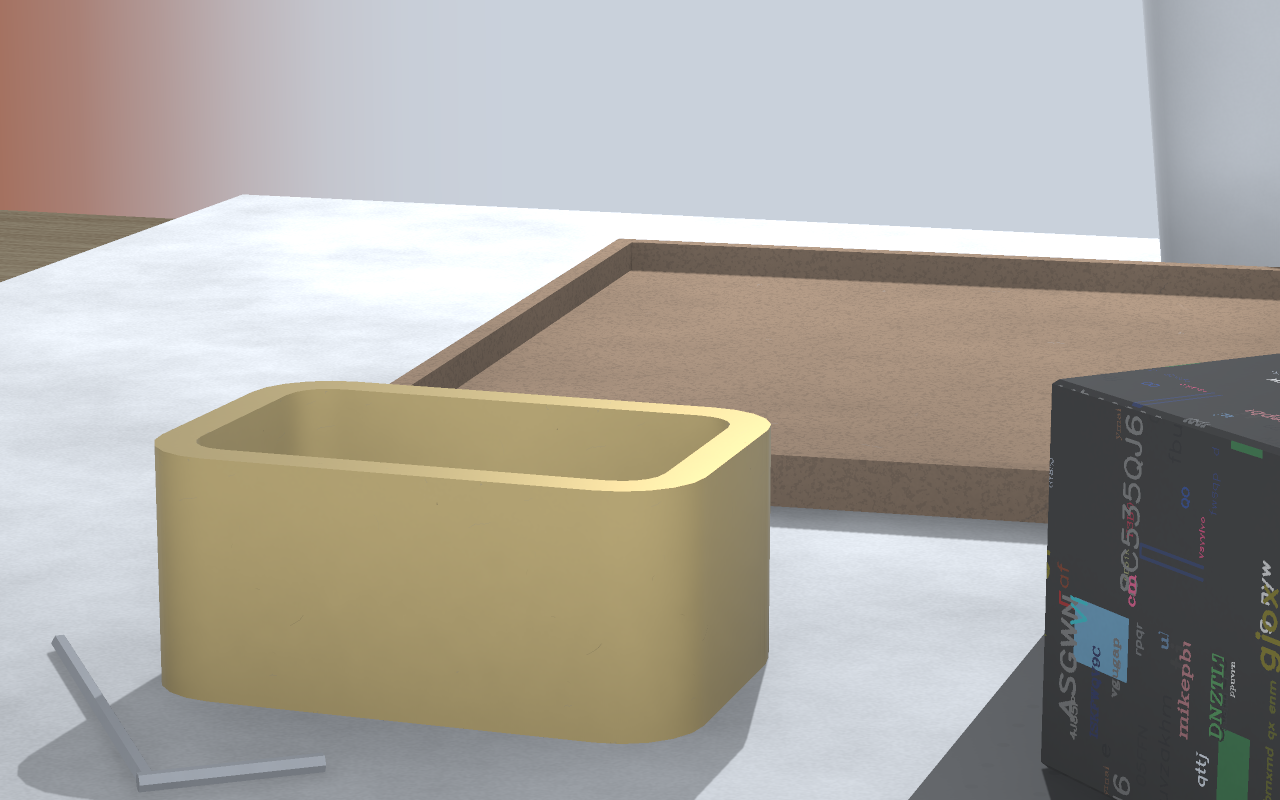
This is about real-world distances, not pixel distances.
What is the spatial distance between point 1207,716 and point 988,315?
1.306 feet

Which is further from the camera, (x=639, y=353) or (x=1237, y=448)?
(x=639, y=353)

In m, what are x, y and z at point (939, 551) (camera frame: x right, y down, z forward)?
(0.059, 0.030, 0.645)

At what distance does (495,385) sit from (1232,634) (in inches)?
13.18

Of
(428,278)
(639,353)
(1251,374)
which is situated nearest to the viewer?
(1251,374)

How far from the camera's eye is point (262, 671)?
543mm

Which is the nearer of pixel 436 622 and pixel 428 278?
pixel 436 622

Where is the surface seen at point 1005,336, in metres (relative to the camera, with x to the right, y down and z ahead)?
(0.094, -0.016, 0.835)

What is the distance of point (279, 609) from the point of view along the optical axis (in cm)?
54.0

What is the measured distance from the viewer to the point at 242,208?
3.509 feet

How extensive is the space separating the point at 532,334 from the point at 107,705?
0.309 m

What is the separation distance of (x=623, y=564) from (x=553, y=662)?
0.068 ft

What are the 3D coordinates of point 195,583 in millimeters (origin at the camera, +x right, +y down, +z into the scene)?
(-74, 31, 544)

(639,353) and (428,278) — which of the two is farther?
(428,278)

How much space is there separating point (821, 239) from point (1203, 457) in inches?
21.62

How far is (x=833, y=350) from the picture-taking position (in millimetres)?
817

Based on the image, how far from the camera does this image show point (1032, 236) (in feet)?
3.338

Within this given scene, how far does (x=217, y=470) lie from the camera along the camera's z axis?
53.8 cm

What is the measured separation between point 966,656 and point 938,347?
0.253m

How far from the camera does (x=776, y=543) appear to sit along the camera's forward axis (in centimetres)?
65.0

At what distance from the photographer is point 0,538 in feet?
2.143

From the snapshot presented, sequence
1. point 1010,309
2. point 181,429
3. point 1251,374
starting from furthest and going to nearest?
point 1010,309 → point 181,429 → point 1251,374

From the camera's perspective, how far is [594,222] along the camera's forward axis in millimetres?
1043
